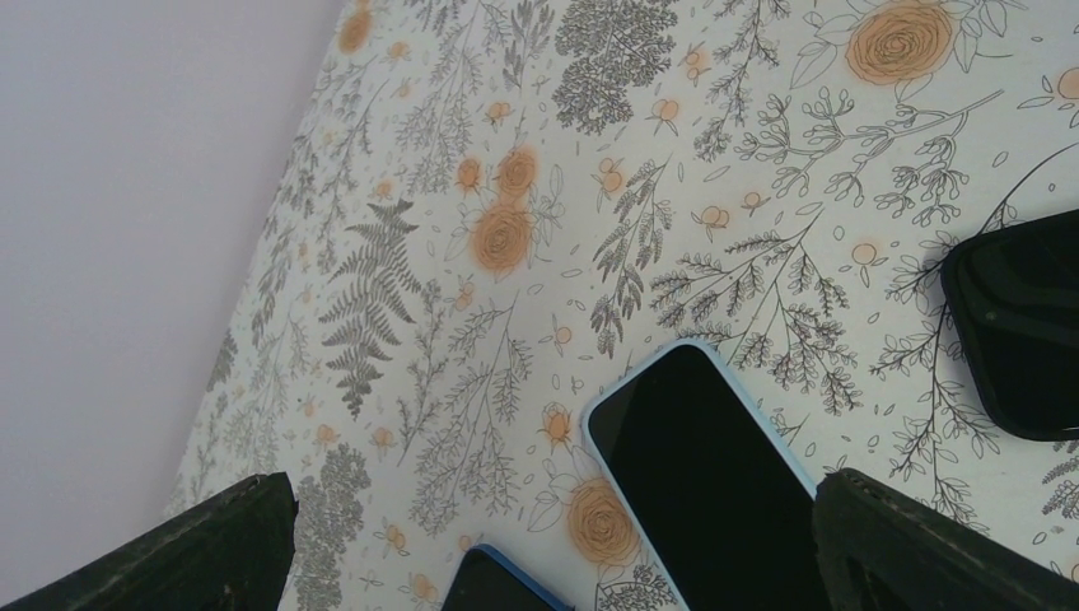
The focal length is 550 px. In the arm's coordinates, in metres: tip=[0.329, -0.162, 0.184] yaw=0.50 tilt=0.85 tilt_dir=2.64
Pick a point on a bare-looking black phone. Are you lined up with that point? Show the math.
Bare-looking black phone: pixel (1009, 273)
Going straight down, the gripper lands at: (758, 467)
Error right in the picture ≈ 0.094 m
Error up in the picture ≈ 0.068 m
Picture right, in the arm's axes = (cos(yaw), sin(yaw)) = (cos(0.50), sin(0.50)) = (0.878, 0.479)
Picture up, in the arm's axes = (-sin(yaw), cos(yaw)) = (-0.479, 0.878)
Move = error right × picture right + error up × picture up = 0.094 × (0.878, 0.479) + 0.068 × (-0.479, 0.878) = (0.050, 0.105) m
Goal = tip + move = (0.329, -0.162) + (0.050, 0.105) = (0.379, -0.057) m
Distance to move = √(0.050² + 0.105²) = 0.116 m
Lined up (within 0.02 m)? 0.116 ≥ 0.02, so no
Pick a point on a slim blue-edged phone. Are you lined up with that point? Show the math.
Slim blue-edged phone: pixel (709, 480)
Going straight down, the gripper lands at: (758, 467)
Error right in the picture ≈ -0.020 m
Error up in the picture ≈ -0.006 m
Picture right, in the arm's axes = (cos(yaw), sin(yaw)) = (cos(0.50), sin(0.50)) = (0.878, 0.479)
Picture up, in the arm's axes = (-sin(yaw), cos(yaw)) = (-0.479, 0.878)
Move = error right × picture right + error up × picture up = -0.020 × (0.878, 0.479) + (-0.006) × (-0.479, 0.878) = (-0.015, -0.015) m
Goal = tip + move = (0.329, -0.162) + (-0.015, -0.015) = (0.314, -0.177) m
Distance to move = √((-0.015)² + (-0.015)²) = 0.021 m
Lined up (within 0.02 m)? 0.021 ≥ 0.02, so no
